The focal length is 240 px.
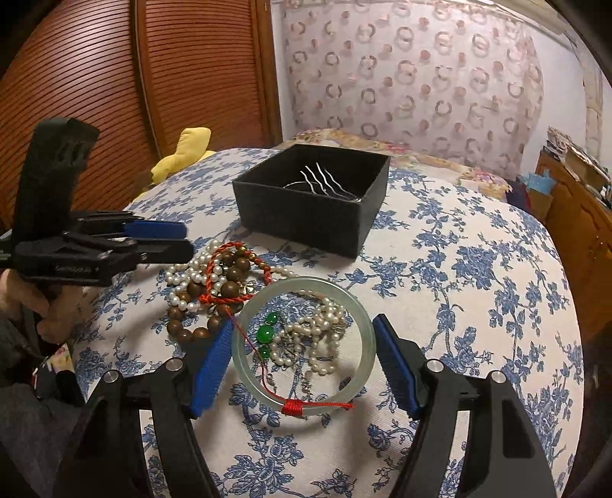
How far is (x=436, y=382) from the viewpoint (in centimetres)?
6.3

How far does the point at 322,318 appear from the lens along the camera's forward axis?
160mm

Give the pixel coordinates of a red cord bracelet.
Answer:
(226, 280)

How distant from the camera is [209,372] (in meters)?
0.08

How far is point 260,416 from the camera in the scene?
0.383ft

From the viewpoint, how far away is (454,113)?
1.36 metres

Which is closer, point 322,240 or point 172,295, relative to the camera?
point 172,295

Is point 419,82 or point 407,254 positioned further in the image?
point 419,82

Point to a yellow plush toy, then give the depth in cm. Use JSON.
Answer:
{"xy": [184, 153], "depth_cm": 59.9}

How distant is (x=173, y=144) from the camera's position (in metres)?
0.79

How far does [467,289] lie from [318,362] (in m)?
0.14

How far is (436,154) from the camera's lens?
1.69 m

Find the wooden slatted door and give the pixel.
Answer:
(115, 96)

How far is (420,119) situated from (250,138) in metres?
1.42

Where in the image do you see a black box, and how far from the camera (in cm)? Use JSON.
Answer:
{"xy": [318, 215], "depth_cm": 19.0}

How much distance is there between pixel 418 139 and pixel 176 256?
213.7 cm

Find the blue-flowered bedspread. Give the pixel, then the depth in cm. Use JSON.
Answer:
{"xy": [478, 276], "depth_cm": 17.8}

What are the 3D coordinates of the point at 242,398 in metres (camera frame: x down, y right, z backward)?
(0.087, -0.039, -0.125)

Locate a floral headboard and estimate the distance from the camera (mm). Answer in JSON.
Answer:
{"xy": [413, 84], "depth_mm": 1379}

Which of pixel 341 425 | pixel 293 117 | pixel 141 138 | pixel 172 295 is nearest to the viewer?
pixel 341 425

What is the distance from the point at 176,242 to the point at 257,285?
0.246ft

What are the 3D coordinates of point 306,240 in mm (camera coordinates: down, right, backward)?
(-16, 2, -217)

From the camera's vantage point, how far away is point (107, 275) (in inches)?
3.93
